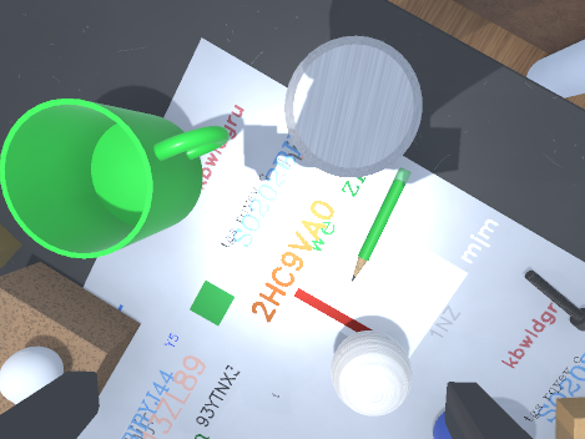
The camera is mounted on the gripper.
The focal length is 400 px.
can u tell if the mug at column 100, row 175 is left or right of gripper
From the hand's current position, the mug at column 100, row 175 is to the left.
lateral offset of the ball at column 371, row 373 from the gripper fingers?
The arm's lateral step to align the jaws with the ball at column 371, row 373 is 4.5 cm right.
Is the gripper going to be short of the mug at column 100, row 175 even after moving 10 cm in the direction it points?
yes
Determine if the end effector, advanced 3.5 cm along its pointing direction, would still be short of the can at column 353, row 106.
yes
Relative to where the hand is now, is the bulb at column 29, row 372 left or right?
The bulb at column 29, row 372 lies to the gripper's left.
Measure how far the can at column 353, row 106 sits above or below the gripper's centerline in the wrist view.
Relative to where the jaws point in the wrist view, the can at column 353, row 106 is 7.1 cm up.
Project the fingertip-to-box at column 35, row 321 vector onto the approach axis: how long is it?
Along the gripper's pointing direction, the box at column 35, row 321 lies ahead of the fingertips by 16.9 cm.
